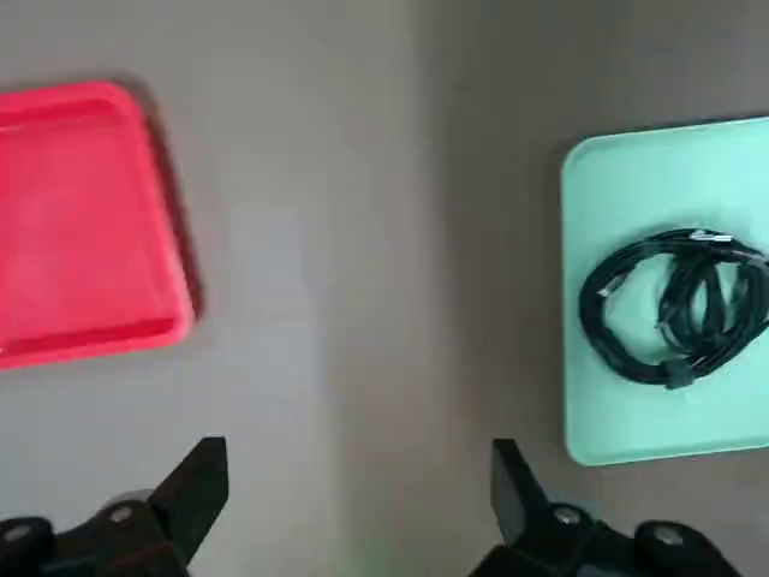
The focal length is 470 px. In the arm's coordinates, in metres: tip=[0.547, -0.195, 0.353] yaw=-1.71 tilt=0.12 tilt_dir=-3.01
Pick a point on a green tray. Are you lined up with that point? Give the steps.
Green tray: at (633, 185)
Going straight down, the gripper lands at: (373, 264)
Gap right in the image ≈ 0.269 m
Gap up in the image ≈ 0.081 m
Image right, in the arm's axes = (cos(yaw), sin(yaw)) = (cos(-1.71), sin(-1.71)) = (-0.139, -0.990)
Image up, in the arm's axes = (-sin(yaw), cos(yaw)) = (0.990, -0.139)
Move = gap right × image right + gap up × image up = 0.269 × (-0.139, -0.990) + 0.081 × (0.990, -0.139) = (0.043, -0.278) m
New position = tip + move = (0.547, -0.195) + (0.043, -0.278) = (0.590, -0.473) m
Distance to move = √(0.043² + (-0.278)²) = 0.281 m
Lined up (within 0.02 m)? 0.281 ≥ 0.02, so no
